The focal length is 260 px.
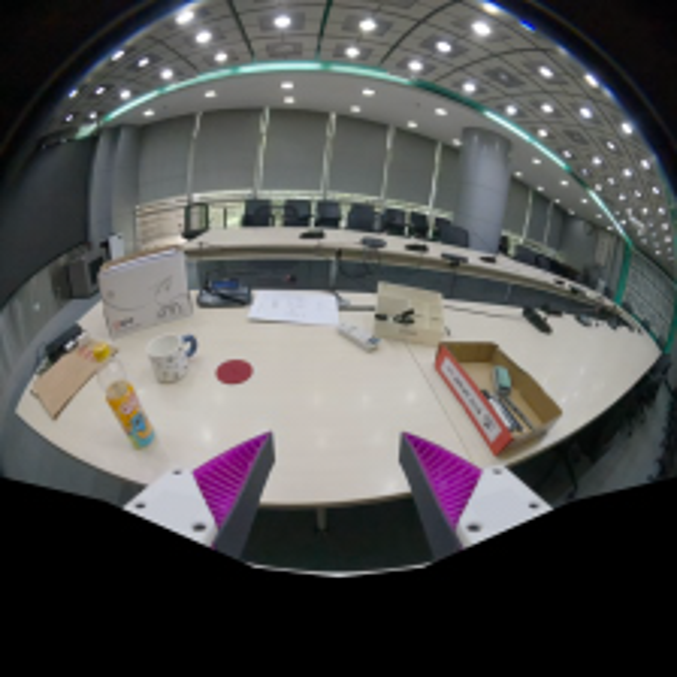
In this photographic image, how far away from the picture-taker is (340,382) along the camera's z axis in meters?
0.60

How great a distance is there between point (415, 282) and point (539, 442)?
9.459 ft

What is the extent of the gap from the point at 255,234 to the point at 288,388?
6.805 ft

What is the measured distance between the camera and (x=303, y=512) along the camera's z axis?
3.200ft

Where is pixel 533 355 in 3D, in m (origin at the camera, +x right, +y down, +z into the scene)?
(0.736, 0.066, 0.798)

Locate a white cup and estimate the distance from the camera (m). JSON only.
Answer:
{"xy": [173, 358], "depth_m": 0.500}

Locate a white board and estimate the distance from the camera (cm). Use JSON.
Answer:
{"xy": [143, 291], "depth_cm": 64.0}

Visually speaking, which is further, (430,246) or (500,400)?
(430,246)

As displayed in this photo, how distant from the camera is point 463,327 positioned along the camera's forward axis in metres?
0.92

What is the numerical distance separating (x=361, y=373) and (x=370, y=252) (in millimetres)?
1567

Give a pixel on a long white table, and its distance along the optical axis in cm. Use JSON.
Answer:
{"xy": [333, 394], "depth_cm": 56.5}

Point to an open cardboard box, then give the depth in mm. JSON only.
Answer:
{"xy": [494, 394], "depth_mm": 598}

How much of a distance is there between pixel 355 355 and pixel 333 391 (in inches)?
6.21

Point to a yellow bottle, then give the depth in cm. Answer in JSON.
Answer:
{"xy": [131, 412], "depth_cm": 31.9}

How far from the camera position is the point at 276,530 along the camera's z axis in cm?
87.6

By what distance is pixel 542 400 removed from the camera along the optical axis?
1.705 feet

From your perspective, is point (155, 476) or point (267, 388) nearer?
point (155, 476)

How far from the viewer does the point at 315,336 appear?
2.502 ft

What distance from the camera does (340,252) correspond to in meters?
1.99

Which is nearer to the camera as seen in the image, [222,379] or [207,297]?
[222,379]

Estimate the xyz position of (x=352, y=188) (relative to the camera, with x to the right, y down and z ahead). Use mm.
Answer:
(279, -3152, 4977)

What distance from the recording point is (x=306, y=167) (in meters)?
4.47
